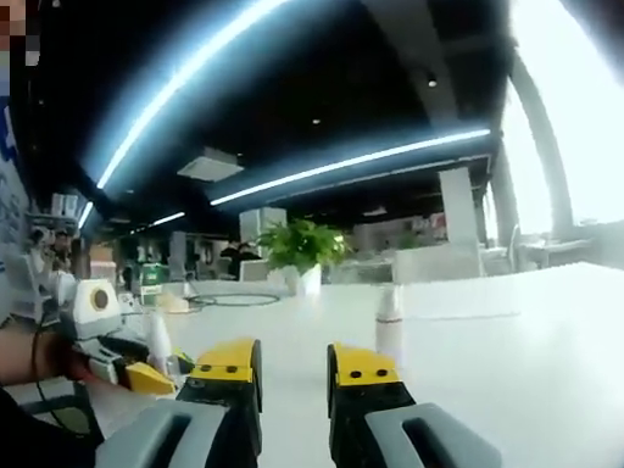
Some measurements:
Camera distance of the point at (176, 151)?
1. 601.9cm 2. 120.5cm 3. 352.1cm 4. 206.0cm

3. 352.1cm

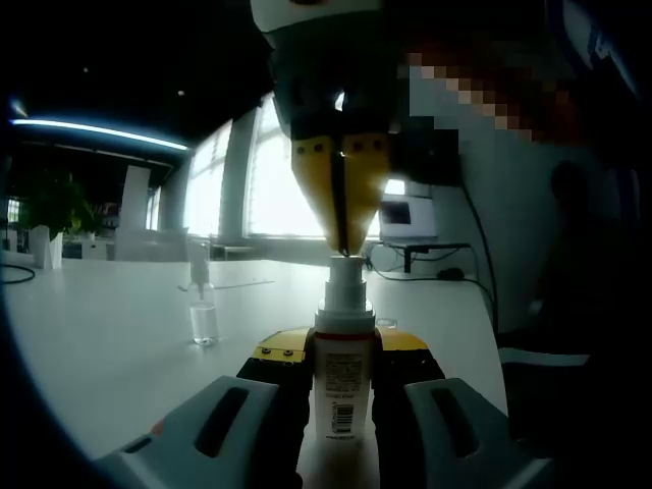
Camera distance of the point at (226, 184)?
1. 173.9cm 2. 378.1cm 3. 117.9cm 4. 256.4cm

4. 256.4cm

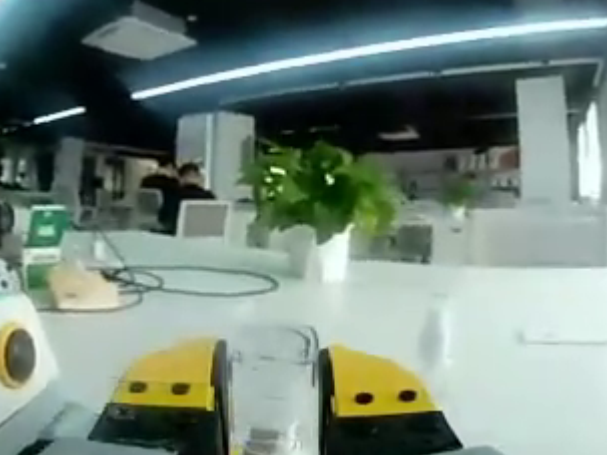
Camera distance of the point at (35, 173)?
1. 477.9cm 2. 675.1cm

1. 477.9cm

